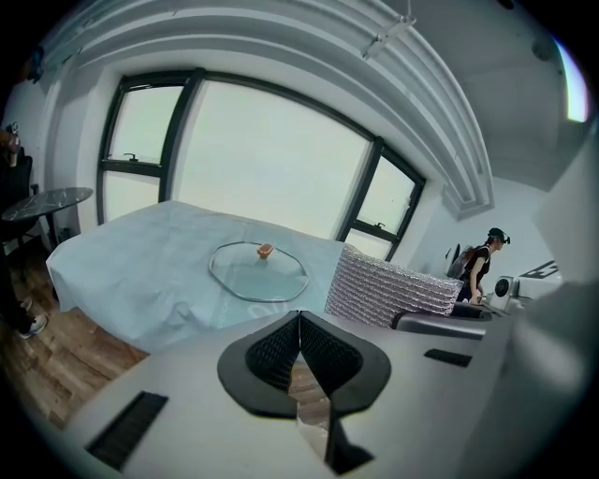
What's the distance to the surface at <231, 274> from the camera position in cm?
35 centimetres

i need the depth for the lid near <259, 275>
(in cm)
39 centimetres

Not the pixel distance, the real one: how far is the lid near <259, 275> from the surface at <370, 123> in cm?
149 centimetres

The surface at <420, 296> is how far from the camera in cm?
9 centimetres

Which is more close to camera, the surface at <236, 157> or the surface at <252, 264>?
The surface at <252, 264>

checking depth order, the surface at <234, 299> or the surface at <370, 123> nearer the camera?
The surface at <234, 299>

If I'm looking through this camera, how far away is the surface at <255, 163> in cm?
106 centimetres

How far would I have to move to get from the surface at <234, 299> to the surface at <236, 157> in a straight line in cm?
117 centimetres

